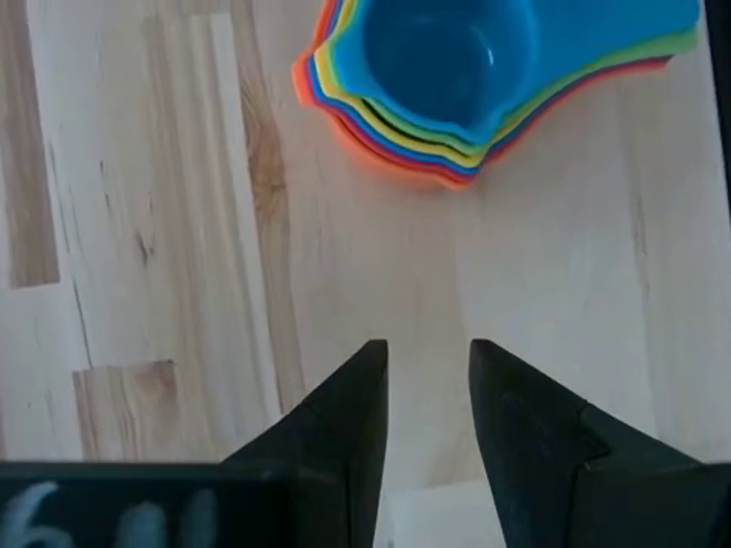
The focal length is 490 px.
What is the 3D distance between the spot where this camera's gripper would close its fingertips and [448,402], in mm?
126

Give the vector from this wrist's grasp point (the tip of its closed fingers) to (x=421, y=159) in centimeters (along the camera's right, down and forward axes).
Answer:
(0.3, -5.9, 5.8)

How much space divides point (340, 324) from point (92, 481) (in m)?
0.190

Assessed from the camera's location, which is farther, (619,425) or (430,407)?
(430,407)

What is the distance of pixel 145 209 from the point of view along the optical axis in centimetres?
22.5

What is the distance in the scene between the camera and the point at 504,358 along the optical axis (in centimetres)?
9.2

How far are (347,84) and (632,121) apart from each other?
152 mm

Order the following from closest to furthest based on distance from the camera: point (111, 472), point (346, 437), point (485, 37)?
point (111, 472)
point (346, 437)
point (485, 37)

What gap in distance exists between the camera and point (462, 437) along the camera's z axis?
8.91 inches

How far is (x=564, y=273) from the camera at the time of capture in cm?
22.9

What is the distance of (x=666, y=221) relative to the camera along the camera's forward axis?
0.230 metres

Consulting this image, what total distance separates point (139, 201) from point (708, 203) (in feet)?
0.880

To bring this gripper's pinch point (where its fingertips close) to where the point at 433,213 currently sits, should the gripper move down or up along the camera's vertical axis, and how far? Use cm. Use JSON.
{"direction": "up", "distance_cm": 4.8}

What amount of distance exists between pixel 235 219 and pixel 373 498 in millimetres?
167

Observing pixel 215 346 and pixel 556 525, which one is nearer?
pixel 556 525

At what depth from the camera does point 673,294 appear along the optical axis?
0.230 meters

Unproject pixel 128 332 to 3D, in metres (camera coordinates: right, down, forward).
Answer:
(-0.105, 0.026, 0.224)

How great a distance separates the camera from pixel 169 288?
22.4 cm

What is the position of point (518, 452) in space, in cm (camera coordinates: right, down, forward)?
(2.4, 2.8, 7.6)

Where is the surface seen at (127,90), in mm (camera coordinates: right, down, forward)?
(-106, -82, 225)

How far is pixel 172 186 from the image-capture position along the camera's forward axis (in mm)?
225

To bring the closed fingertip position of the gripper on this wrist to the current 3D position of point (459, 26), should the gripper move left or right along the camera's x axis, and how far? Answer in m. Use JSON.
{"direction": "right", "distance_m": 0.019}

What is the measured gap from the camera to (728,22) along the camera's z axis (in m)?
0.231

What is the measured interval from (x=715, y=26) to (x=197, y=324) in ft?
0.937

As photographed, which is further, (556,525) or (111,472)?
(556,525)

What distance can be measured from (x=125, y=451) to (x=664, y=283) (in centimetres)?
26.2

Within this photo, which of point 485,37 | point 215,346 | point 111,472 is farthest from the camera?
point 215,346
